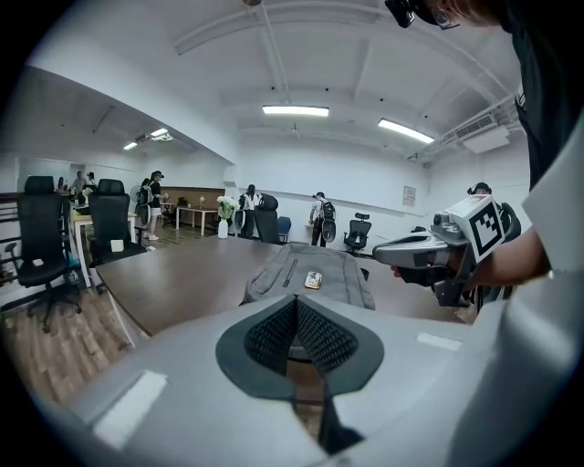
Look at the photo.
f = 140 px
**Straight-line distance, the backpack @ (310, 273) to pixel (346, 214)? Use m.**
3.51

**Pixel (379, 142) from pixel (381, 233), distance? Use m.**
2.53

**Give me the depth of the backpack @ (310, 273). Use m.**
0.43

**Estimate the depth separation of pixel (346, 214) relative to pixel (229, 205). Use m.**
2.78

